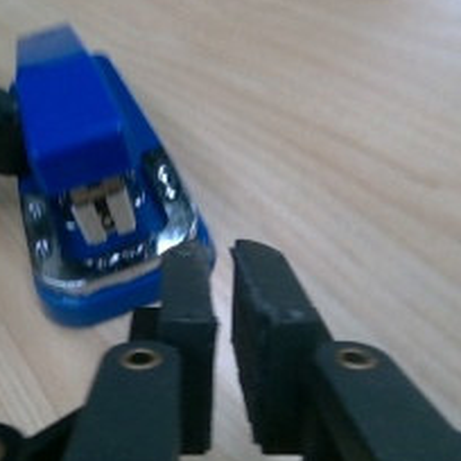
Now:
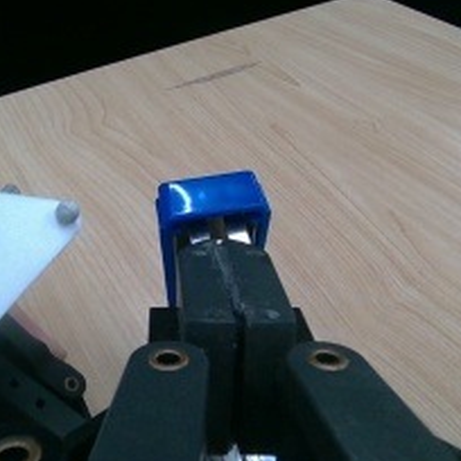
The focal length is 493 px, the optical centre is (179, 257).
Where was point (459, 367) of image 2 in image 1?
[310, 35]
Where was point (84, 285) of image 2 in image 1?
out of view
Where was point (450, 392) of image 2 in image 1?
[300, 52]
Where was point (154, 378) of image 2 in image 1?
on the gripper
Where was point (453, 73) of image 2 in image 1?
out of view
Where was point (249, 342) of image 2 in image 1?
on the gripper
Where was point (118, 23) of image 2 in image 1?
out of view
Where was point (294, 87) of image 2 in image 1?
out of view
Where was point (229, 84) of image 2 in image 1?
out of view
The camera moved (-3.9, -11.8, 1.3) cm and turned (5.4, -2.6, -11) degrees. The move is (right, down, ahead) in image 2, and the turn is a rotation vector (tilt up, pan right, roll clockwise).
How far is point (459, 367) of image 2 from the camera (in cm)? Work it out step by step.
Same point in image 1: (310, 35)
Lens distortion: small
Without the rotation = (310, 35) rotated by (-5.4, 2.6, 11) degrees = (364, 116)
Disparity in y = 116 - 367 = -251 px
Pixels from centre = 116 - 257 = -141 px
Depth = (focal length × move down - pixels from centre × move ahead) / disparity = (493 × (-11.8) - (-141) × 1.3) / (-251) = (-5817.4 - (-183.3)) / (-251) = -5634.1 / (-251) = 22.4 cm
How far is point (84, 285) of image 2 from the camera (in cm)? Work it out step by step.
Same point in image 1: out of view, so can't triangulate
Depth ≈ 26.8 cm
